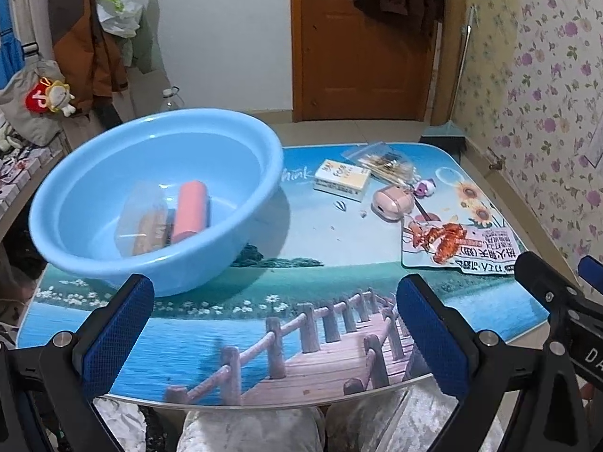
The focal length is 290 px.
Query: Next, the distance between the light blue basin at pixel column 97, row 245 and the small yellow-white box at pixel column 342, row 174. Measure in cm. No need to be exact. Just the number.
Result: 31
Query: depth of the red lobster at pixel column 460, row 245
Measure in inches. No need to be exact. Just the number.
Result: 11
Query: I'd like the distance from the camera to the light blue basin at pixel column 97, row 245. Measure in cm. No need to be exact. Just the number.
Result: 28
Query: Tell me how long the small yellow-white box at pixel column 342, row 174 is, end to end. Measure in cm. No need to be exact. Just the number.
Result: 7
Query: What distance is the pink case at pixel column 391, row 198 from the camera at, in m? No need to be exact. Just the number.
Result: 0.31
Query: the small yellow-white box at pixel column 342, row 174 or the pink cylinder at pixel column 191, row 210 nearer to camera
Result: pink cylinder
